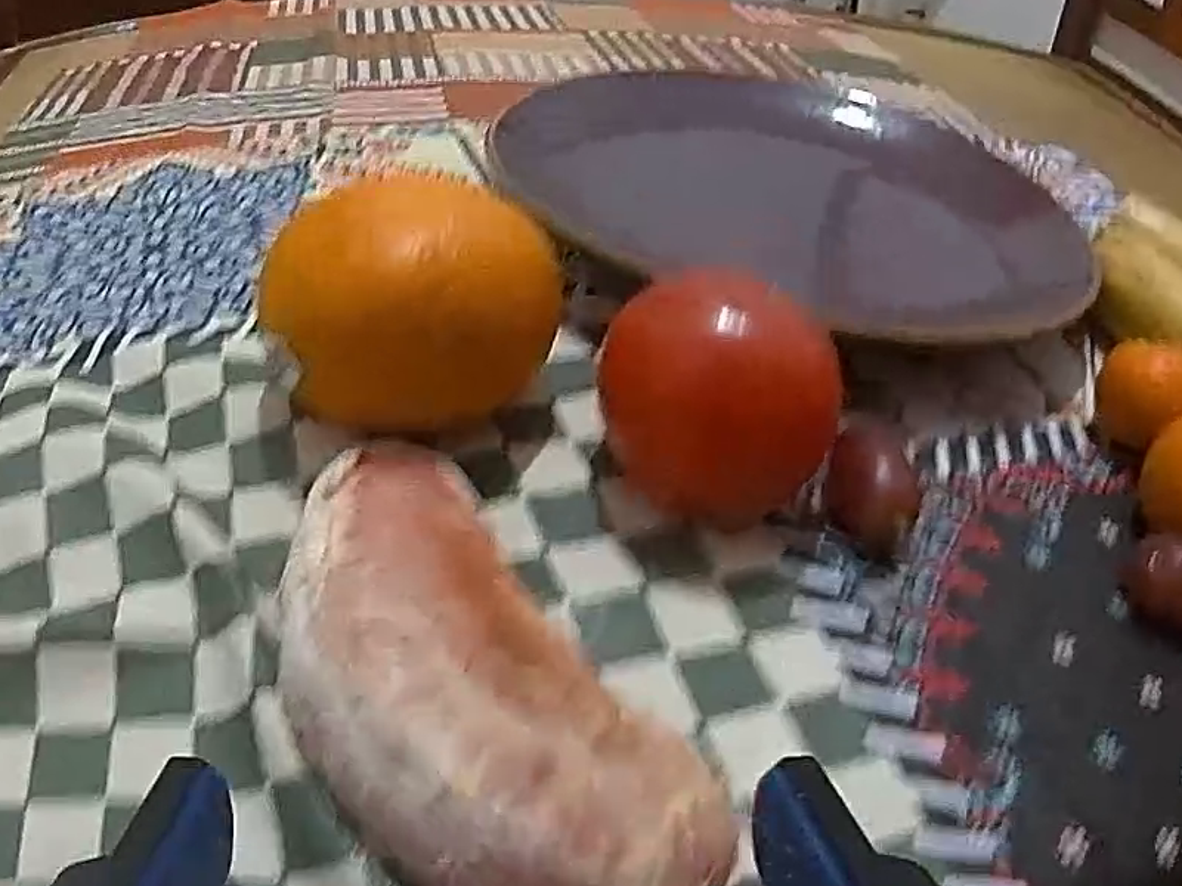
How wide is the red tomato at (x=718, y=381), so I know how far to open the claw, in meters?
Somewhere near 0.045 meters.
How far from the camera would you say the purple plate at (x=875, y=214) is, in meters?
0.269 meters or so.
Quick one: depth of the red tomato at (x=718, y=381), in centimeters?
Its depth is about 15.2 centimeters.
